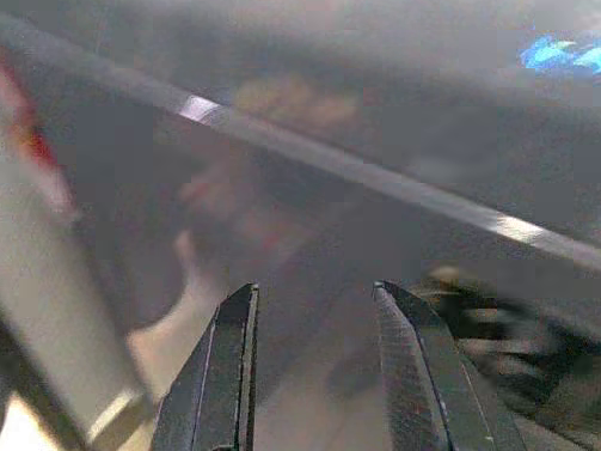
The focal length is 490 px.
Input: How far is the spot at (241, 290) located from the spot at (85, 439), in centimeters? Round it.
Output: About 82 centimeters, straight-line.
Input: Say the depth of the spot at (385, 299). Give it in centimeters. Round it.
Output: Roughly 10 centimeters from the viewpoint.
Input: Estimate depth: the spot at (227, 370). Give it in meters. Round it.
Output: 0.07 meters or so.
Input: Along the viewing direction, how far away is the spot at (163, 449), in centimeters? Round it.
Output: Its depth is about 6 centimeters.
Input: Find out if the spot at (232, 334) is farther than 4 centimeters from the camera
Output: Yes.
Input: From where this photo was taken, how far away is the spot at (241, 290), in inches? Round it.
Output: Somewhere near 4 inches.
